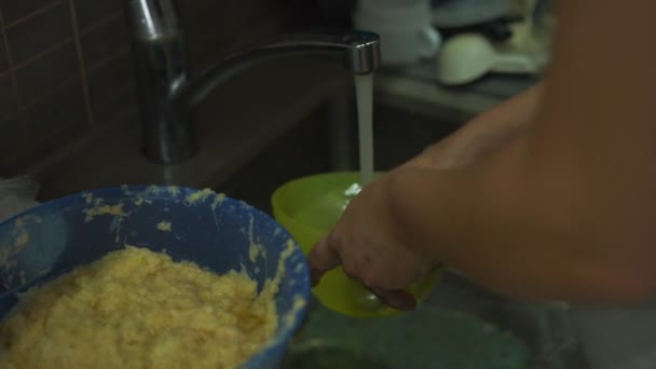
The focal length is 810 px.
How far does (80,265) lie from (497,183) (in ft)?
1.14

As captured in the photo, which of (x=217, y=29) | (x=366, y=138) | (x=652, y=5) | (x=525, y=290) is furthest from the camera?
(x=217, y=29)

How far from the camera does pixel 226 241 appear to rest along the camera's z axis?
2.02 ft

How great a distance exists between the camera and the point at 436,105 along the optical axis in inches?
42.3

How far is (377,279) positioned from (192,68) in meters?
0.55

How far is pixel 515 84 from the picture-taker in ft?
3.59

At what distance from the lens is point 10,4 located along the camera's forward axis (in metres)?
0.78

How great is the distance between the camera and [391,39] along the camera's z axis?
1.12 m

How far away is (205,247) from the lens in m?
0.63

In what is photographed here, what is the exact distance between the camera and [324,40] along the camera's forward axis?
79 centimetres

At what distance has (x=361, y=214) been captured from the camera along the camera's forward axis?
59cm

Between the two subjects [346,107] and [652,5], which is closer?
[652,5]

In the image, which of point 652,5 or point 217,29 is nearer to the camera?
point 652,5

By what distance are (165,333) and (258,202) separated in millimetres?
470

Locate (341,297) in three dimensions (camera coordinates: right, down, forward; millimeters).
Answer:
(12, 101, 728)

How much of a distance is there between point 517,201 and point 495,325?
22.5 inches

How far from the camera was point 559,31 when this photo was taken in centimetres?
39

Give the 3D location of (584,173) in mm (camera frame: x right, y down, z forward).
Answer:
(123, -5, 391)

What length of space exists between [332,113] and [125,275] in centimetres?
57

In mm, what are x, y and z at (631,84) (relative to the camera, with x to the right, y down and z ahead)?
(138, -45, 368)

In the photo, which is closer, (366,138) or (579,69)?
(579,69)

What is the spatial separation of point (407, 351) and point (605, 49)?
620 mm

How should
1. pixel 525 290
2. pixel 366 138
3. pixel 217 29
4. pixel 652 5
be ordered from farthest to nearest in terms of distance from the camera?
1. pixel 217 29
2. pixel 366 138
3. pixel 525 290
4. pixel 652 5
